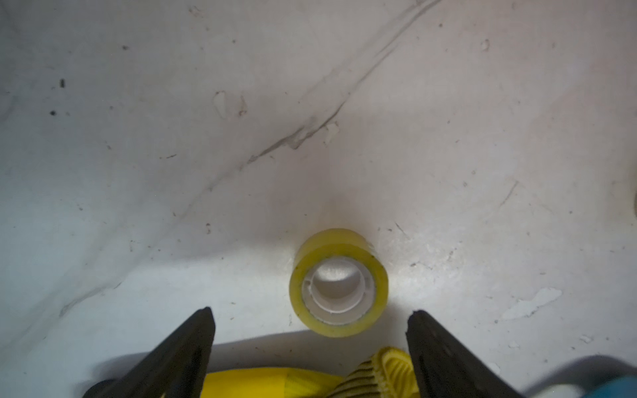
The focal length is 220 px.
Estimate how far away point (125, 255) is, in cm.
12.9
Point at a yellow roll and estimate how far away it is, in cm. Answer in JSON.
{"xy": [337, 314], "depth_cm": 11.9}
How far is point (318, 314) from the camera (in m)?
0.115
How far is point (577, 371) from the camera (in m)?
0.133
